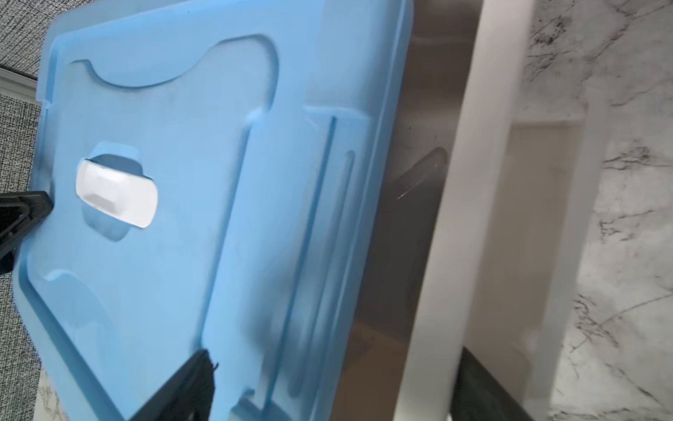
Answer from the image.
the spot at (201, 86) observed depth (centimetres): 13.3
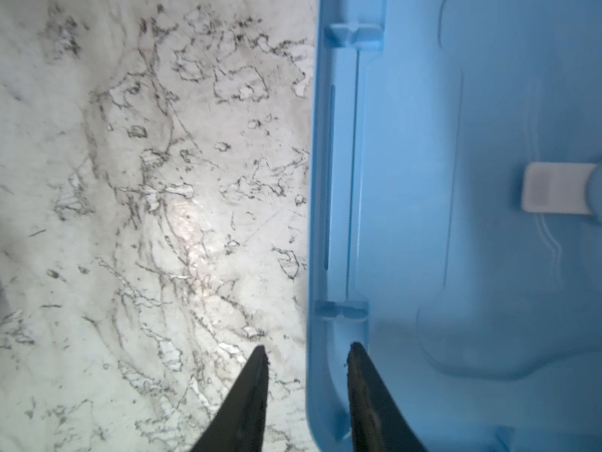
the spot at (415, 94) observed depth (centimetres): 9.9
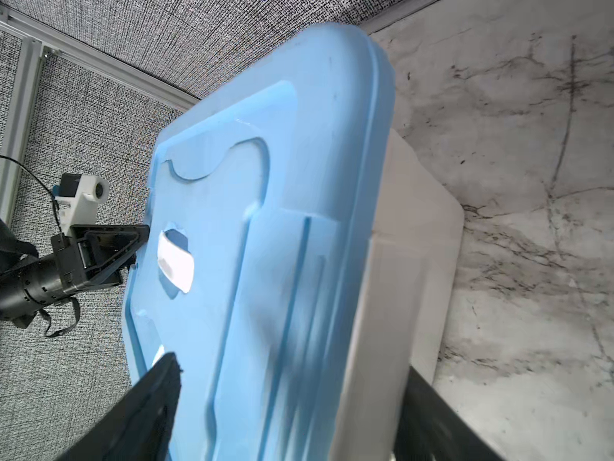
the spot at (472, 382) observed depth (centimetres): 20.9
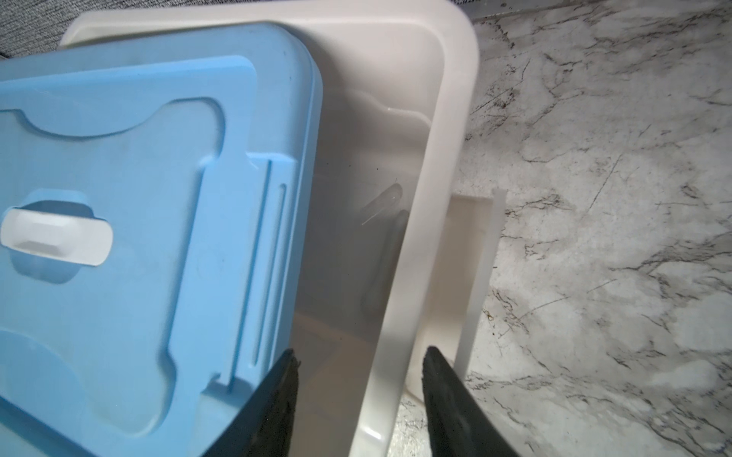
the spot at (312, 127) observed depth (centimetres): 12.4
